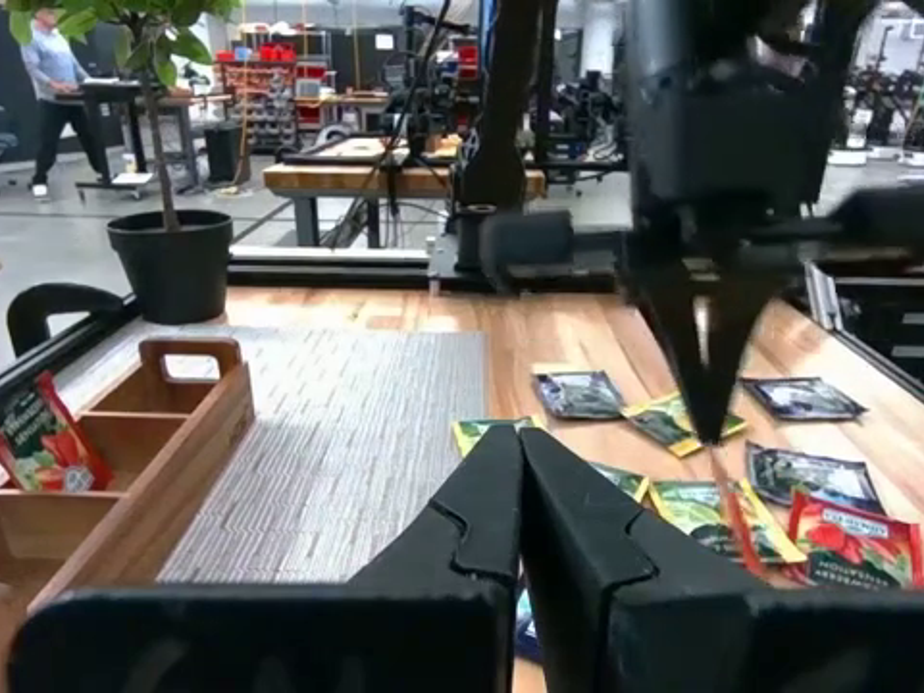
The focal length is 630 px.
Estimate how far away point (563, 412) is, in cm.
48.0
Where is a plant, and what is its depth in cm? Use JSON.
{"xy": [154, 45], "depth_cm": 54.3}
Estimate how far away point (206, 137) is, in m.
4.364
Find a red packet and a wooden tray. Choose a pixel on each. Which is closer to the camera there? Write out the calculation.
Red packet: at (861, 547), depth ≈ 33.8 cm
Wooden tray: at (35, 545), depth ≈ 30.5 cm
Depths: 30.5 < 33.8
Closer to the camera: wooden tray
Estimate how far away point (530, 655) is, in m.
0.275
